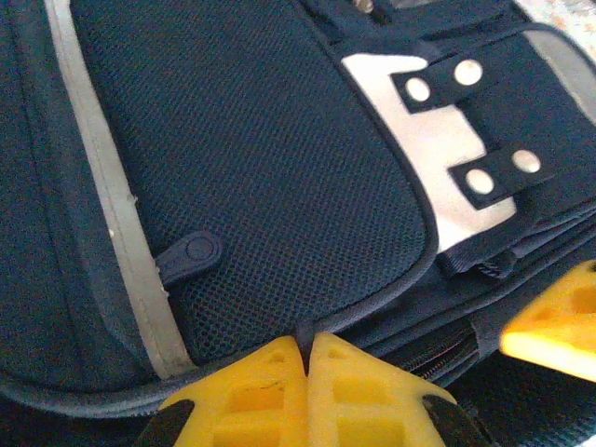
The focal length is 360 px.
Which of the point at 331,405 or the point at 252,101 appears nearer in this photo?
the point at 331,405

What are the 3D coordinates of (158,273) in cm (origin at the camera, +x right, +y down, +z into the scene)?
(-4.3, 1.5, 11.0)

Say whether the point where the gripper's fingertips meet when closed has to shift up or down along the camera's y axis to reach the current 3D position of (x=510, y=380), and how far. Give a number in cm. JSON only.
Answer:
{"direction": "down", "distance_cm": 3.1}

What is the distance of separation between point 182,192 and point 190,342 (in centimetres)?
5.0

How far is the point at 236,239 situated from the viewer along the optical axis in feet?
0.401

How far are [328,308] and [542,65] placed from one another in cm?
21.5

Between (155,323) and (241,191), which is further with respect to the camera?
(241,191)

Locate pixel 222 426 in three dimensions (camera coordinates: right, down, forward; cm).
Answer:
(-1.3, 3.3, 5.9)

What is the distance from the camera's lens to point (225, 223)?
0.123 m

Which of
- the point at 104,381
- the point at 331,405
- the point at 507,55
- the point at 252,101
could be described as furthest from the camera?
the point at 507,55

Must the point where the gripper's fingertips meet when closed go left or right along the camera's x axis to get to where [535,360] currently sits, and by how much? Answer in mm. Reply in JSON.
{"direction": "right", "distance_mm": 78}

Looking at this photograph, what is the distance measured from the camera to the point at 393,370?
0.237 feet

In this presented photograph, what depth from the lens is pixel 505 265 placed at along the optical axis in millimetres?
162

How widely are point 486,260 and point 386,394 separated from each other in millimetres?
115

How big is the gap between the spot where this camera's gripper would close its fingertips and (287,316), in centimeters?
2.2

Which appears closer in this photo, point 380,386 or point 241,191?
point 380,386

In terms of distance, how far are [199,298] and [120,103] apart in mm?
79

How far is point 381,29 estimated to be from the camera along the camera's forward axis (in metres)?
0.207

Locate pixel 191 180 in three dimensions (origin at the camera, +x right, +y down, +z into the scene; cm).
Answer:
(-3.9, -1.5, 12.7)

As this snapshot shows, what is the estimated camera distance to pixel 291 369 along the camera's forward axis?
74 mm

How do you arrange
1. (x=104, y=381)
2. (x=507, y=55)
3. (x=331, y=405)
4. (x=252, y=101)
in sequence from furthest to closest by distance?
(x=507, y=55) > (x=252, y=101) > (x=104, y=381) > (x=331, y=405)

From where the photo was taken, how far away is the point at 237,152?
0.136 metres

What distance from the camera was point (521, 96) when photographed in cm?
20.9

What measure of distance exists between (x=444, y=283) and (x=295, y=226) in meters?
0.074

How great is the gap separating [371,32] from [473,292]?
0.150 metres

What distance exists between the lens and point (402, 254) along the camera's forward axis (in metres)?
0.133

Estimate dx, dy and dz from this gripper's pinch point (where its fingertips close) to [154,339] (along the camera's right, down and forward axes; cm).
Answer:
(-4.4, -0.1, 1.0)
